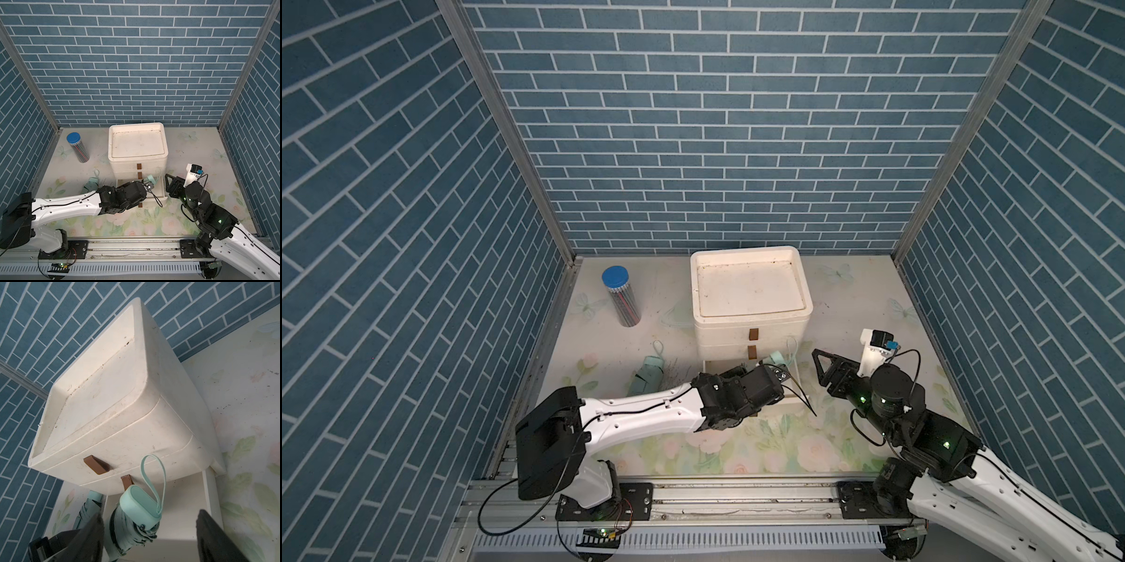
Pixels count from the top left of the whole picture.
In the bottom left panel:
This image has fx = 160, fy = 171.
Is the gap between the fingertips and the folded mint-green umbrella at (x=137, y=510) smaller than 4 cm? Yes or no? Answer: No
